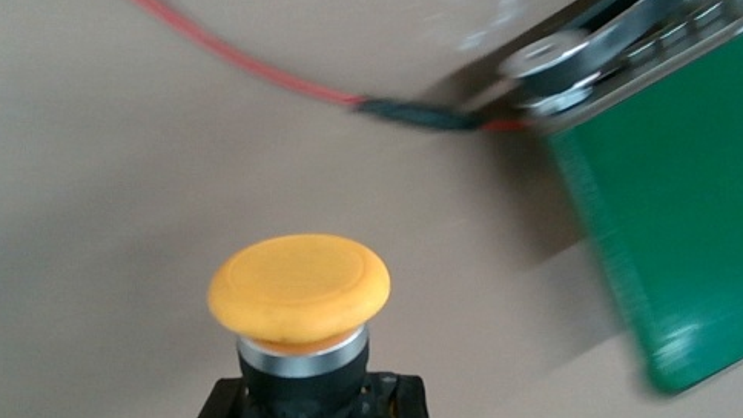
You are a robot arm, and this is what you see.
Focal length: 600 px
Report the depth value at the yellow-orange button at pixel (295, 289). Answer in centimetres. About 12.5 centimetres
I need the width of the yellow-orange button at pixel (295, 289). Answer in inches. About 1.5 inches
